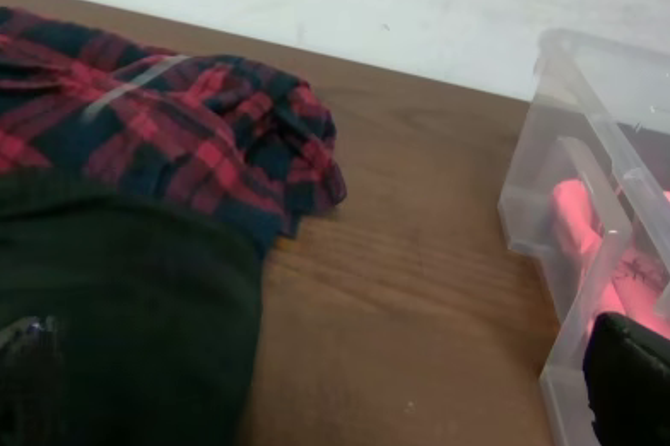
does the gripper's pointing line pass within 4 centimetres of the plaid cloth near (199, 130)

no

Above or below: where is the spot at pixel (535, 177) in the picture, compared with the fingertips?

above

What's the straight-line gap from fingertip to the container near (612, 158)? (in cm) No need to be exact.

about 21 centimetres

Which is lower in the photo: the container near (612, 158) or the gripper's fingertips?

the gripper's fingertips

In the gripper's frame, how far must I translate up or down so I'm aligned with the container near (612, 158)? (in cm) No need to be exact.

down 4 centimetres

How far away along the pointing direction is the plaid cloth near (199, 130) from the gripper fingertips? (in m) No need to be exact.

about 0.22 metres

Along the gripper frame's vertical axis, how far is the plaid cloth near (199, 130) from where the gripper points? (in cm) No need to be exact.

down 6 centimetres

